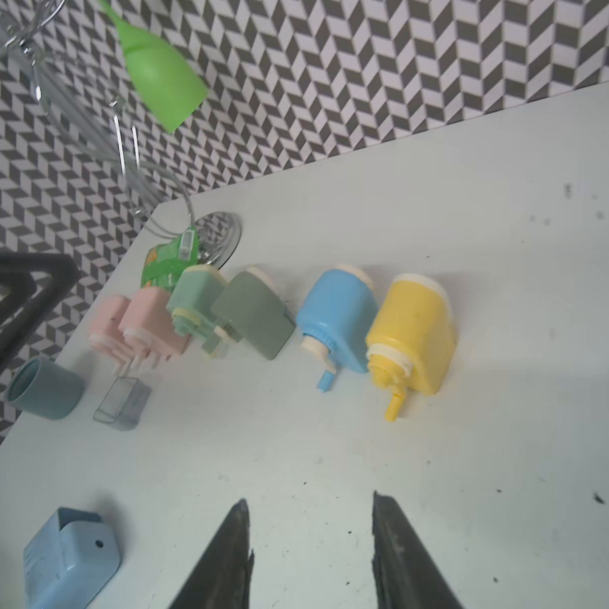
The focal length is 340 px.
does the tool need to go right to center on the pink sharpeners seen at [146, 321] no
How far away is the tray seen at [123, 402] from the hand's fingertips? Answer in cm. 41
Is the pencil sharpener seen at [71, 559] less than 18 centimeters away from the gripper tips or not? no
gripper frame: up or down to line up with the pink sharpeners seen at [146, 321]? down
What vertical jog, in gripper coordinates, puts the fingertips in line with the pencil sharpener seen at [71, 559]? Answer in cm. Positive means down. 23
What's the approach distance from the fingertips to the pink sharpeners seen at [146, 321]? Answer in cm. 34
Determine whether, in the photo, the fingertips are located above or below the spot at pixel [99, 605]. above
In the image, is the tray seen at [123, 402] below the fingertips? no
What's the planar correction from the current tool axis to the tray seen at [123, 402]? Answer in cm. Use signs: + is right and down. (-21, 21)
